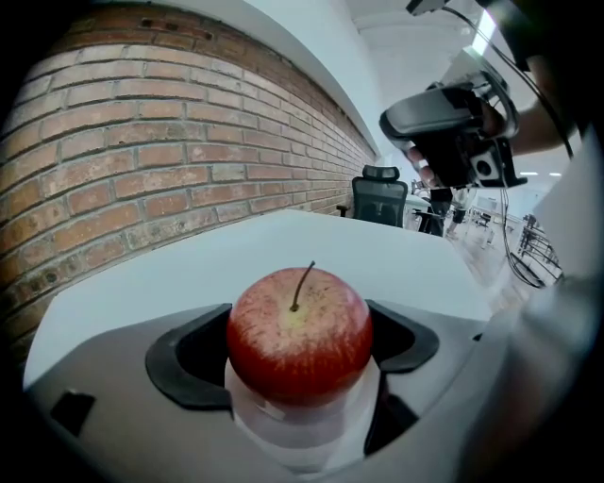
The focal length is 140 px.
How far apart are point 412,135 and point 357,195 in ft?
4.203

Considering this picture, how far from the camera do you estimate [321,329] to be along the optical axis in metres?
0.062

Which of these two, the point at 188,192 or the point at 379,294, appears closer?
the point at 379,294

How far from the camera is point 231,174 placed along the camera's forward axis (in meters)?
0.378

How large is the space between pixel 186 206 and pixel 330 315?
0.398 m

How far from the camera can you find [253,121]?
0.379m

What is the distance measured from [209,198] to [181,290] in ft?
0.898

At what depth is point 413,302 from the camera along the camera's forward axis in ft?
0.452

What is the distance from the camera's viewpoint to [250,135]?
389 mm

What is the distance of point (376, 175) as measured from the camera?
118.4cm

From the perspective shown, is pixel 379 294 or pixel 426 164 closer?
pixel 426 164

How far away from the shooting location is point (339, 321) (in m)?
0.066

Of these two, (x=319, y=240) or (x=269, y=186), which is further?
(x=269, y=186)

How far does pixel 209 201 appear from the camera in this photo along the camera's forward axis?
34.3 cm

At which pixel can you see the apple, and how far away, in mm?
(299, 332), 62 mm

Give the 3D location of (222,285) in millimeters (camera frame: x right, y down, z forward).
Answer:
(-108, 64, 174)

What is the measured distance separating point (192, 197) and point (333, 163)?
0.918 meters

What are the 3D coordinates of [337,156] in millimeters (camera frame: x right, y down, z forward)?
(269, -623, 970)
